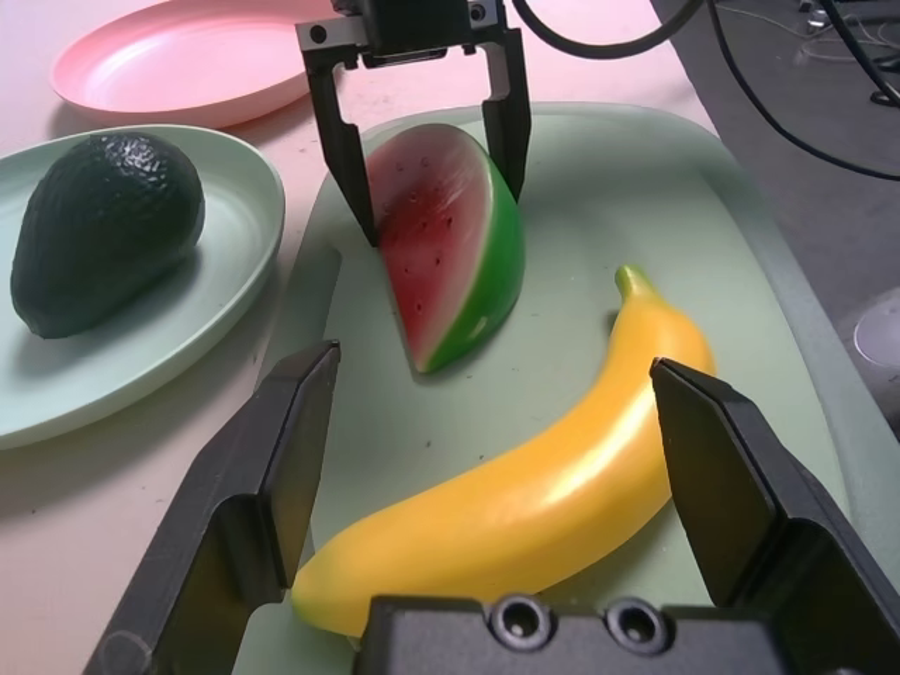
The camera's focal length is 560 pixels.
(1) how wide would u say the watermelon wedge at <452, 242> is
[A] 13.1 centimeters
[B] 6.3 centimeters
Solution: B
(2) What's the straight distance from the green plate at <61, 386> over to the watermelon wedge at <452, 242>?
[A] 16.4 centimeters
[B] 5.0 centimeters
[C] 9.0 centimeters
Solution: A
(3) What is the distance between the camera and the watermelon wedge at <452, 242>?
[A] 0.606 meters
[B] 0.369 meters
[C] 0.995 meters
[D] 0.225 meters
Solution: D
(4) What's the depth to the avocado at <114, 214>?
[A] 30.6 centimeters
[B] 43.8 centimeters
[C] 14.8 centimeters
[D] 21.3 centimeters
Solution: D
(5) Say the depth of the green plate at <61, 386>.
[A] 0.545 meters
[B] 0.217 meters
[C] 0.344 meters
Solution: B
